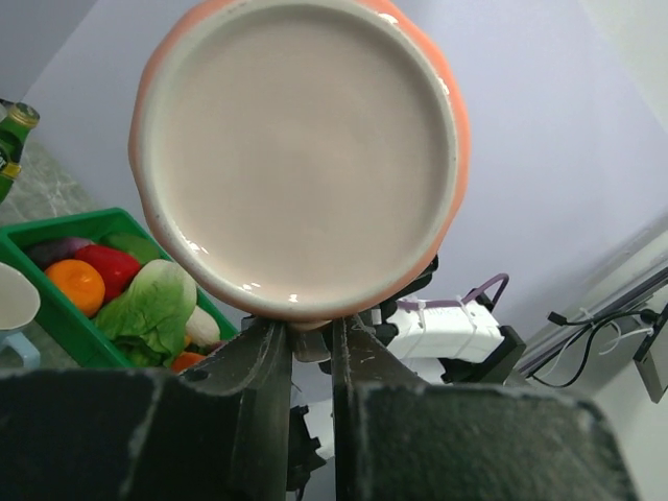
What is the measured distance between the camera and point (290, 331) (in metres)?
0.107

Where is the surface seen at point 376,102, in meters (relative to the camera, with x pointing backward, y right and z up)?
(-0.097, 0.010, 0.036)

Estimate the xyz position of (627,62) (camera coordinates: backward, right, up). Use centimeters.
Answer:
(-67.6, 49.4, 32.0)

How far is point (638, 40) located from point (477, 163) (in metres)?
0.314

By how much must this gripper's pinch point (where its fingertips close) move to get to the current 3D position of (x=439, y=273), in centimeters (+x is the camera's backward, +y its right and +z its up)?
(-65.2, 21.6, -2.3)

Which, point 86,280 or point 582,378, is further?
point 582,378

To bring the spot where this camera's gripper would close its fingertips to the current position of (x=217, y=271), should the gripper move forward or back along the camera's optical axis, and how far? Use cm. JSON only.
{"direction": "back", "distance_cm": 4.8}

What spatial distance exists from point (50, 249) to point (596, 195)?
88.5cm

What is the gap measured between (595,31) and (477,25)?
0.192m

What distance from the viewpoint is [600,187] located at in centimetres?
72.9

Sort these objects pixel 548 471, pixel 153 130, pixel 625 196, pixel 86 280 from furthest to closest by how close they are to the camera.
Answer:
pixel 625 196, pixel 86 280, pixel 153 130, pixel 548 471

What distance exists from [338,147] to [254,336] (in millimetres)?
50

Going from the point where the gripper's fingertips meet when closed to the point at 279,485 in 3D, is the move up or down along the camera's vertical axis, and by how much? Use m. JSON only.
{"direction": "down", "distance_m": 0.027}

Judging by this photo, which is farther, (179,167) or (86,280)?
(86,280)

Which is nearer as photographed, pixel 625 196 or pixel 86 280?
pixel 86 280

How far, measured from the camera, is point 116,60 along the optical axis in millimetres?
747

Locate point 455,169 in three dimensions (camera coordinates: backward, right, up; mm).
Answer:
(-100, 30, 21)

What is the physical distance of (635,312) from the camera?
0.678 metres

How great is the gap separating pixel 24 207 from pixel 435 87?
724 mm

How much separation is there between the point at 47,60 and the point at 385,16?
3.002ft

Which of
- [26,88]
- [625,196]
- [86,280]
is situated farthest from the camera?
[26,88]

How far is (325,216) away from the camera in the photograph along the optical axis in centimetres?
10.2

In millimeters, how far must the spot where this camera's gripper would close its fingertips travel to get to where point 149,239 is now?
638

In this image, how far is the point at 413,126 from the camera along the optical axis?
9.9 centimetres

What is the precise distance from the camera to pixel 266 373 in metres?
0.078

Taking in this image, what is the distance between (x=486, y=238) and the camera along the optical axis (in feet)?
2.531

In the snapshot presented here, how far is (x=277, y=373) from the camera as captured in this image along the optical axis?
0.078 metres
